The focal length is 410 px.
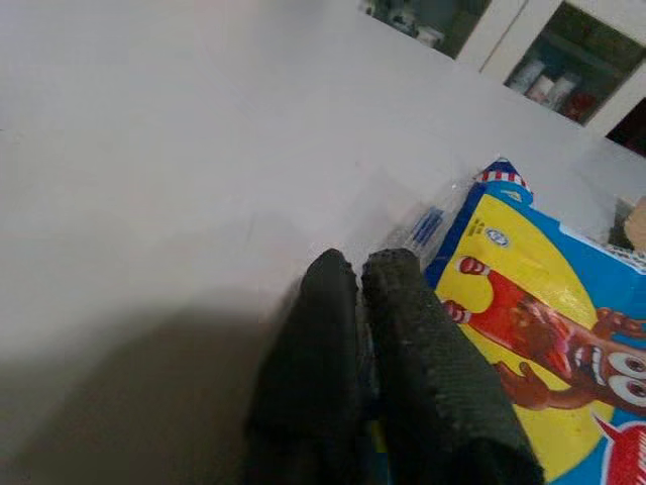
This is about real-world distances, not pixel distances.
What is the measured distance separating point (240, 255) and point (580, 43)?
101.0 cm

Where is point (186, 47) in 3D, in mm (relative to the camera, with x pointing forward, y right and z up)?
(204, -68, 97)

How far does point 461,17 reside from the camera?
32.39 inches

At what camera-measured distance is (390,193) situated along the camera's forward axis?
0.185 meters

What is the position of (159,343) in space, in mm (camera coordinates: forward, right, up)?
(97, -39, -24)

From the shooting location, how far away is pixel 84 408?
0.083 metres

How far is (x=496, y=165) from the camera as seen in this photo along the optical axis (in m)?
0.207

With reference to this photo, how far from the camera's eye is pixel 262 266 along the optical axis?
12.5 centimetres

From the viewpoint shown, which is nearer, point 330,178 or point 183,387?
point 183,387

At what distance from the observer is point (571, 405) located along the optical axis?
0.101m

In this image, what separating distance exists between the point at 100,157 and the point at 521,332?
0.136 m

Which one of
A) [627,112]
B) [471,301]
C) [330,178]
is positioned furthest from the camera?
[627,112]

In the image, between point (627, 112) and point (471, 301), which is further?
point (627, 112)

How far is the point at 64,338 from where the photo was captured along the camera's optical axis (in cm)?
8.9

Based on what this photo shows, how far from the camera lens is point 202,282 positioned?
11.3 cm

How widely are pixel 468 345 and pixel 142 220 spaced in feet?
0.314

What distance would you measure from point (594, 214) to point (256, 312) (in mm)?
271

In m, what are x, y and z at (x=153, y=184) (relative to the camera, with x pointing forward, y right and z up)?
(0.131, -0.054, 0.018)

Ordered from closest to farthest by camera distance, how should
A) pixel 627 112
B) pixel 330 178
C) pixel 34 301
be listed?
1. pixel 34 301
2. pixel 330 178
3. pixel 627 112

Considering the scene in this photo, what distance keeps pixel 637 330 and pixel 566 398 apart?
0.115 feet

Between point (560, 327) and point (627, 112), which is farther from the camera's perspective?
point (627, 112)

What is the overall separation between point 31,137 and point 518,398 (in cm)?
15.5

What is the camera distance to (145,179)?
13.1cm
